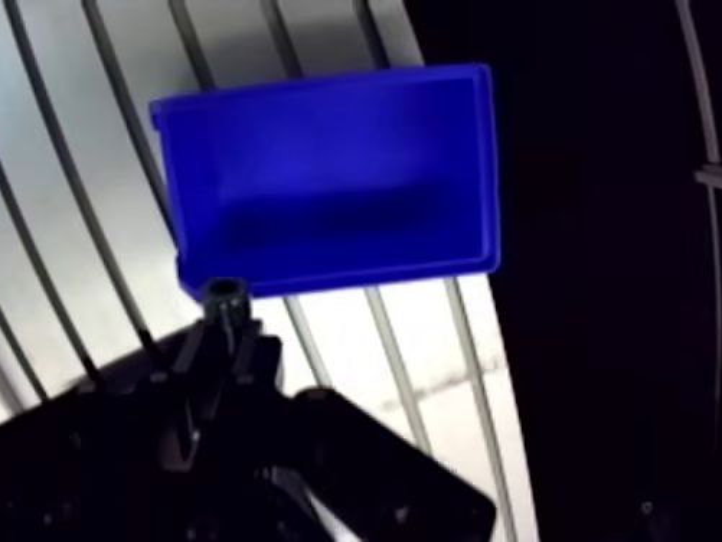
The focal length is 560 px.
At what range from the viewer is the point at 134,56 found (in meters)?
0.288

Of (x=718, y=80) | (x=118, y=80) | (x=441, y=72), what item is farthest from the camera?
(x=718, y=80)

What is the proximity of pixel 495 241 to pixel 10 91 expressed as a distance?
0.989ft

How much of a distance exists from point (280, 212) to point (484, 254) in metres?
0.125

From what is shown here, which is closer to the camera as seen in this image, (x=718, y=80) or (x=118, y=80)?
(x=118, y=80)

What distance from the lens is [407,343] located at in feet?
1.186

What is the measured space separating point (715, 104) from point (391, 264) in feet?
4.906

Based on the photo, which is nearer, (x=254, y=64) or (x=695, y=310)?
(x=254, y=64)

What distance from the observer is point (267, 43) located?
297 mm

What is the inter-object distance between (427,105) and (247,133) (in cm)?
10.6

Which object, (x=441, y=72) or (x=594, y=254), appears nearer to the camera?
(x=441, y=72)

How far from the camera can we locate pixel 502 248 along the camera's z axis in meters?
1.350

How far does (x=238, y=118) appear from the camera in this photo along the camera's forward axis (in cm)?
30.6

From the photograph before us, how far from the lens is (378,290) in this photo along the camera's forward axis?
1.143ft

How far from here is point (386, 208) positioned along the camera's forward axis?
33.2 centimetres

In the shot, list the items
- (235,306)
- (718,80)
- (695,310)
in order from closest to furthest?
(235,306) < (718,80) < (695,310)

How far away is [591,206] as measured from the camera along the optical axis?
1.354 m

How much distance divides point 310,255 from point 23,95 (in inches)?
8.19

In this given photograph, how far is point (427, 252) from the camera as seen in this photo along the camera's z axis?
28.8cm

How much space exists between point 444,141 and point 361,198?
0.197ft

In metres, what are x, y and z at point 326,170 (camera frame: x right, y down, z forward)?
(-0.020, -0.059, 0.322)

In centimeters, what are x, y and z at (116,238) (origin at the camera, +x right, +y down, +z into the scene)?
(-15.2, -2.1, 32.0)

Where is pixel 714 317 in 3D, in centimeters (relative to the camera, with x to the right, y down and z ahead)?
(114.9, 14.2, 152.3)
